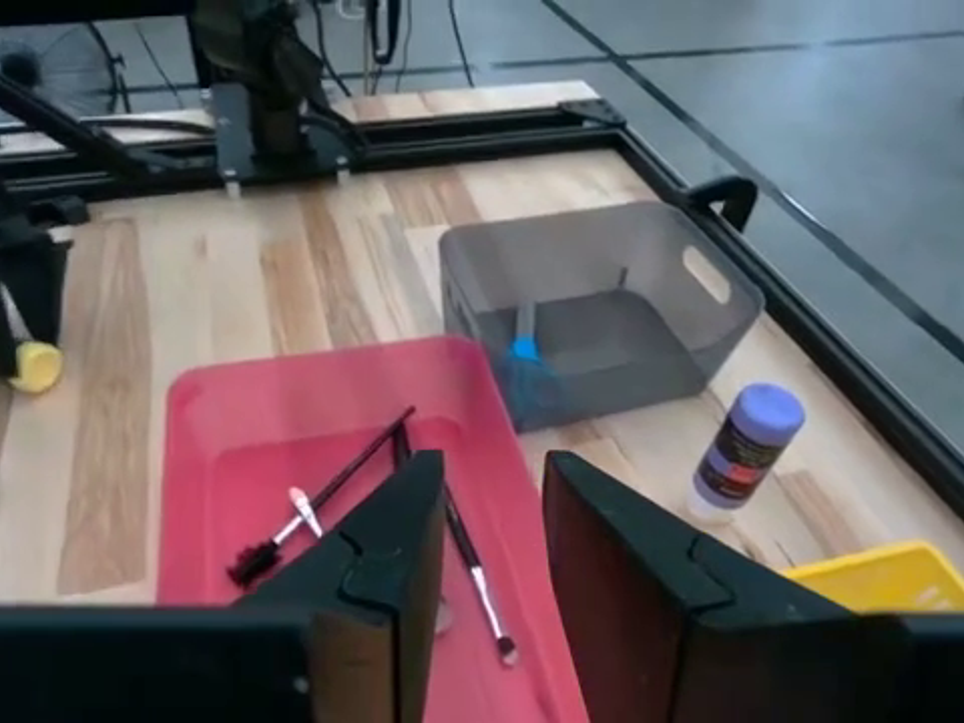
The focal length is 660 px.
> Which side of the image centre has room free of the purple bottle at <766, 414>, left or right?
left
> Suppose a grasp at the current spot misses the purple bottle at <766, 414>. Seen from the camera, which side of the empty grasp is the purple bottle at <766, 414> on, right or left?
right
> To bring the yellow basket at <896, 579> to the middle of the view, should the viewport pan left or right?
right
